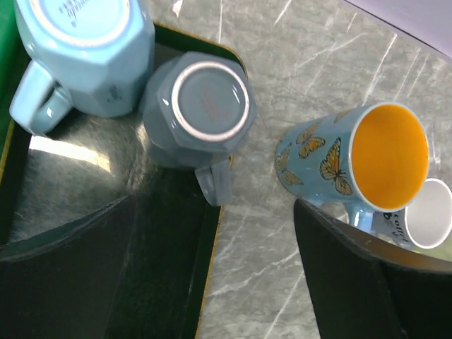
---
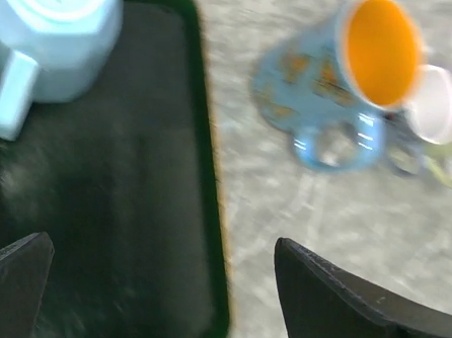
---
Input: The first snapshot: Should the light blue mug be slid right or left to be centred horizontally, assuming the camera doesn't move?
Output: left
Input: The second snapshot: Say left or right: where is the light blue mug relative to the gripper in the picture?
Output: right
